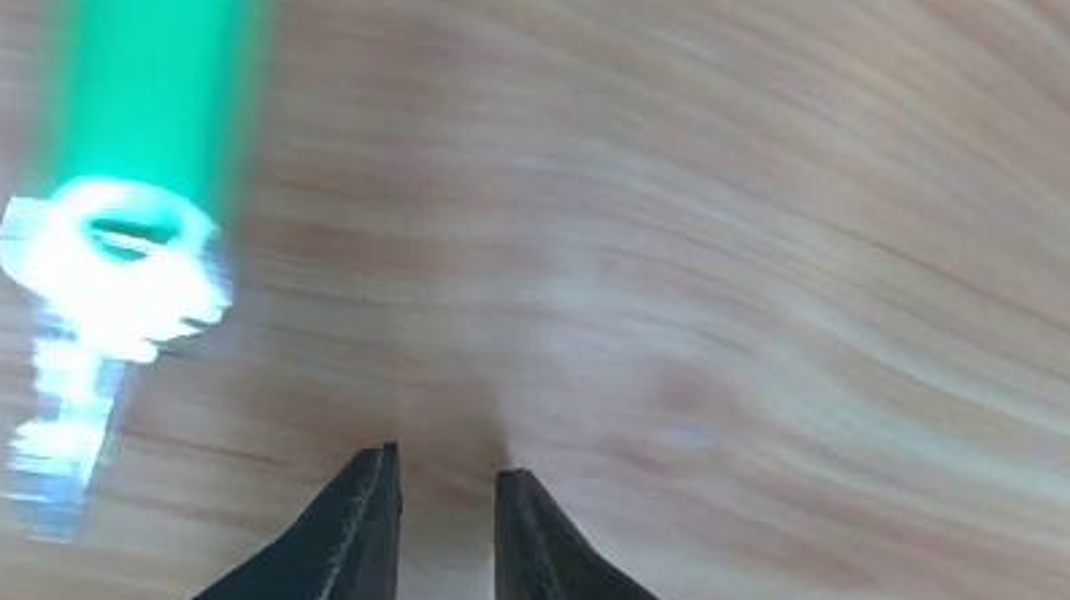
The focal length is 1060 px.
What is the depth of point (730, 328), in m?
0.153
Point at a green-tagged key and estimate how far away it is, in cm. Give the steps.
Position in the image: (122, 206)
Edges: (19, 190), (228, 219)
Apparent span = √((228 − 19)² + (219 − 190)²) = 211 px
Actual span ≈ 2.6 cm
Distance = focal length × actual span ÷ apparent span = 1060 × 2.6 ÷ 211 = 13.1 cm
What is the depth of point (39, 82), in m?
0.130
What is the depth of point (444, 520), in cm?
15.4
